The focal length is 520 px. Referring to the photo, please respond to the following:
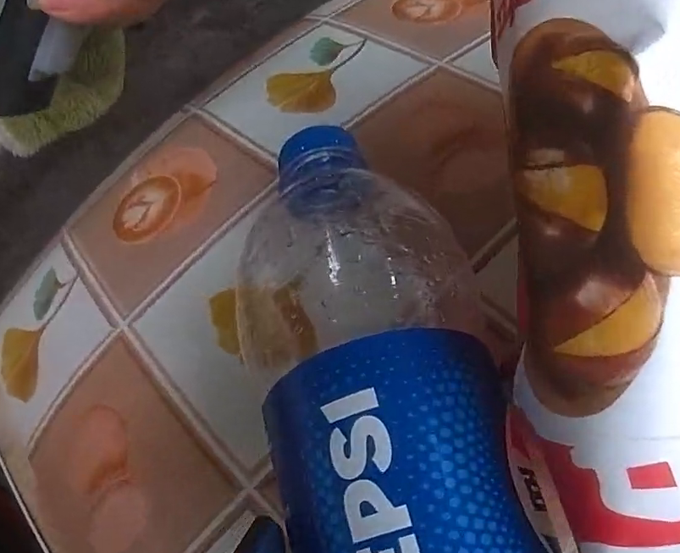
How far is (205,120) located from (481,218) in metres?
0.17

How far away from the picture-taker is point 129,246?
0.25 meters

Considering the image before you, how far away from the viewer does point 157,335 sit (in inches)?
8.34

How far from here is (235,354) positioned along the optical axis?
0.19 metres

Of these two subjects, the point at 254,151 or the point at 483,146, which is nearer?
the point at 483,146

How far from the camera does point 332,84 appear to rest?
267 millimetres

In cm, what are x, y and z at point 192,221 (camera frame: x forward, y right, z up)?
(24.0, -7.0, 2.8)

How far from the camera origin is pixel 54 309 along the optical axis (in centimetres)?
24.5

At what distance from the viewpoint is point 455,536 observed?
9.0 centimetres

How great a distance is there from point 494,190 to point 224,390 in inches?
5.12

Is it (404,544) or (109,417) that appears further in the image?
(109,417)

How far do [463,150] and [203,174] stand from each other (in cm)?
12.6

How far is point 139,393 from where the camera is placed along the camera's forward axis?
20.0 centimetres

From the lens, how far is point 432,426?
0.339ft

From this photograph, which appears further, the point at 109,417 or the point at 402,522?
the point at 109,417

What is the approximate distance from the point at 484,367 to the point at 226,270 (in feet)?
0.43

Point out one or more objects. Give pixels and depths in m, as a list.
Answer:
- empty Pepsi bottle (430,511): 0.094 m

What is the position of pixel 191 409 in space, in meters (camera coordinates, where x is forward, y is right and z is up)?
(0.189, -0.057, -0.048)
